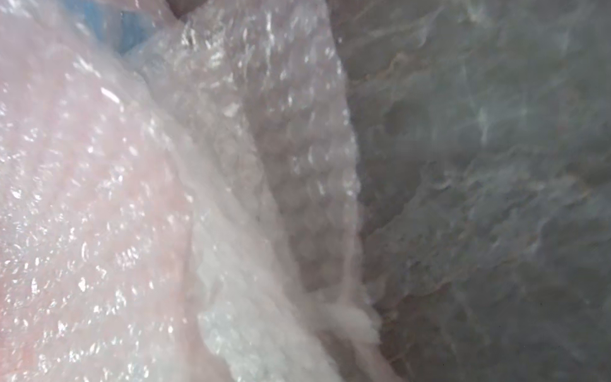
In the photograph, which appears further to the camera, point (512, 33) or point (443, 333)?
point (512, 33)

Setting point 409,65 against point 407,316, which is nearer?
point 407,316

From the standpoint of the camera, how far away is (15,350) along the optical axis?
158 millimetres

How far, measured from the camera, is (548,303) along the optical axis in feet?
0.49

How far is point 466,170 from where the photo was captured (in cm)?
16.4

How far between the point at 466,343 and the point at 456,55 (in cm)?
9.5

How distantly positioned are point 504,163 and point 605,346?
0.06 metres

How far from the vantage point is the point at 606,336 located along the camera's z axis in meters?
0.14

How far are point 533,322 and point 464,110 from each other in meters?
0.07

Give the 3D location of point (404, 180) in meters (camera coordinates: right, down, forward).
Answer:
(0.033, -0.003, 0.167)

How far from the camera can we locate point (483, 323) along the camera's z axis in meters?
0.15

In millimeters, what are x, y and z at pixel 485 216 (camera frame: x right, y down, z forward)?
(57, 8, 159)

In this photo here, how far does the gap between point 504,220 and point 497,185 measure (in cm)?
1.1

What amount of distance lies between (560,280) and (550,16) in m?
0.09

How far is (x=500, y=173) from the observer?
162 mm

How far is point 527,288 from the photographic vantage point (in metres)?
0.15

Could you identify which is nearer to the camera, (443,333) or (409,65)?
(443,333)

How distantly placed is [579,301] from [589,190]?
32 millimetres

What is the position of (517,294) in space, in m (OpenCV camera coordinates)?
(0.063, 0.031, 0.151)

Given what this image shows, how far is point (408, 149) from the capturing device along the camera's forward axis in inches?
6.70

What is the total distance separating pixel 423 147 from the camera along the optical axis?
16.9 cm
